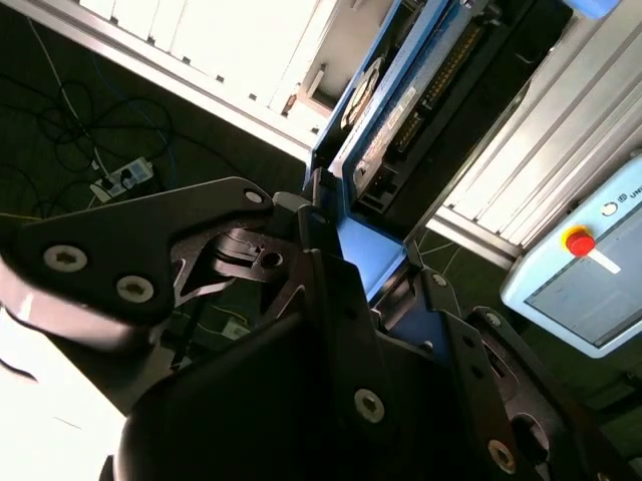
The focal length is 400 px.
The depth of the disk at (396, 111) is 0.133m.
From the camera's viewpoint, the farther of the spot at (564, 365) and the spot at (254, 349) is the spot at (564, 365).
Going straight from the disk at (396, 111) to the spot at (522, 393) covers 0.093m.
In this image, the depth of the spot at (257, 167) is roughly 1.371m.
Along the camera's viewing axis, the spot at (379, 142) is 0.137m out.
The picture puts the spot at (103, 85) at a depth of 1.242m.
The distance between the lens and the spot at (129, 254) is 0.074m.
The z-distance from the camera to the spot at (522, 393) is 0.103m.
